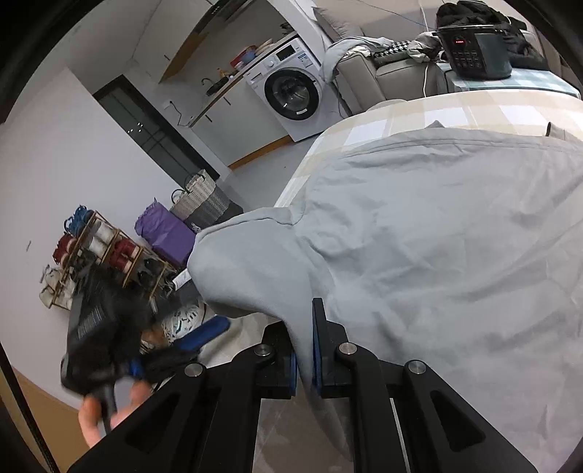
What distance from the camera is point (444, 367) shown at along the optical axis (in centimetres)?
10.2

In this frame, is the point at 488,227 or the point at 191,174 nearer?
the point at 488,227

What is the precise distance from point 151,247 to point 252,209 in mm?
849

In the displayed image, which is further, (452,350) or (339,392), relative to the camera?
(452,350)

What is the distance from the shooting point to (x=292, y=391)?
0.221 feet

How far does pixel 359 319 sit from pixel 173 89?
345.0 centimetres

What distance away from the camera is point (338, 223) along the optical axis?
222mm

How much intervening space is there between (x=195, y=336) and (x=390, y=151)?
0.30 m

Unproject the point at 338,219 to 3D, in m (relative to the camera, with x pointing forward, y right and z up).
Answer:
(0.226, 0.039, 0.033)

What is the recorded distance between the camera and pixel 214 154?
107.49 inches

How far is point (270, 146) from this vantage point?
231.3 cm

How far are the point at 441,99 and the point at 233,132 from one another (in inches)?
99.48

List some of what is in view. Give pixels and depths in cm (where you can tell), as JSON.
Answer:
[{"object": "purple bag", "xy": [164, 233], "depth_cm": 139.4}, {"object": "red display", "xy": [460, 42]}, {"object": "washing machine", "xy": [292, 87], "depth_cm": 153.0}, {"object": "light grey garment", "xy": [437, 237], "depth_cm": 15.5}, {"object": "beige sofa", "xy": [382, 69], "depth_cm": 103.5}, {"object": "checked tablecloth", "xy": [418, 109], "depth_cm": 30.6}]

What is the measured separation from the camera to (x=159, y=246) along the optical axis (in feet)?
4.49

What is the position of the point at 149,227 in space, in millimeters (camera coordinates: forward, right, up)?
(1300, -1064, 169)

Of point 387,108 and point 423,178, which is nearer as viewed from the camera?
point 423,178

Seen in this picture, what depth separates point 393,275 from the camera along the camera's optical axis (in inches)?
6.36

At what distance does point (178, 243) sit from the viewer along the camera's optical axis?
148.0 cm
